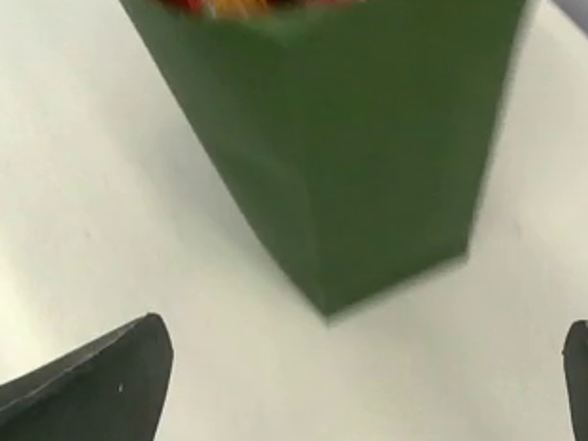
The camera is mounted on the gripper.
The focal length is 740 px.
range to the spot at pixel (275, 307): 518 millimetres.
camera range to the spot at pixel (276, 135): 354 millimetres.
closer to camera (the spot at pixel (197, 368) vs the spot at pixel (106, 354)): The spot at pixel (106, 354).
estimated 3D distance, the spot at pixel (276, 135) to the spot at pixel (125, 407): 235 millimetres.
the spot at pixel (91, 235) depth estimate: 558 millimetres.
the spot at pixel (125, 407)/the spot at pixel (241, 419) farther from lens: The spot at pixel (241, 419).
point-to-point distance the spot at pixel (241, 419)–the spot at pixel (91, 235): 178 millimetres.
